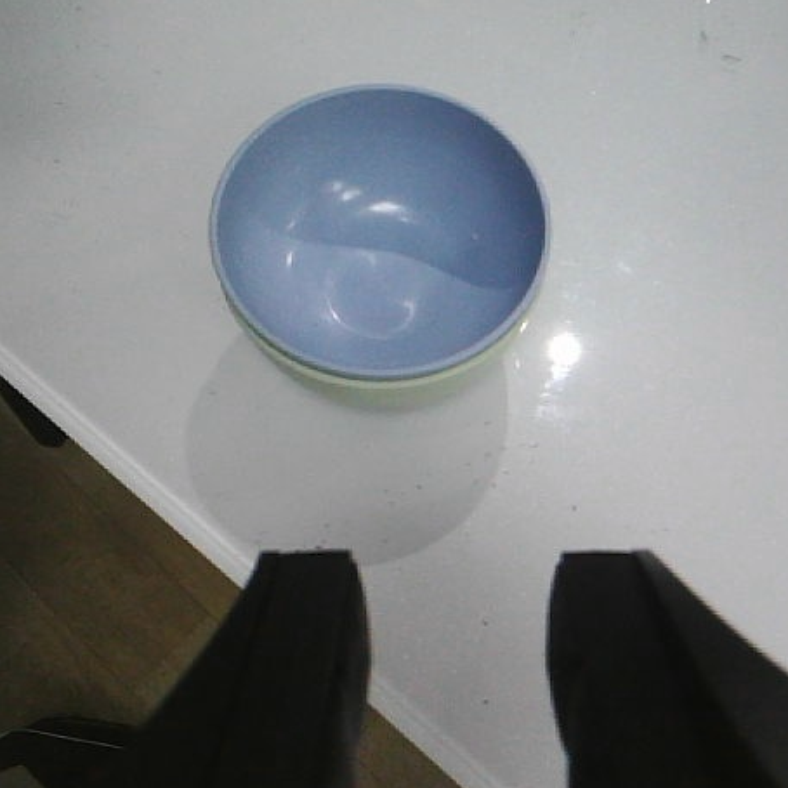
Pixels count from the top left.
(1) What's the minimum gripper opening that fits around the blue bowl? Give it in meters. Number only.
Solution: 0.133
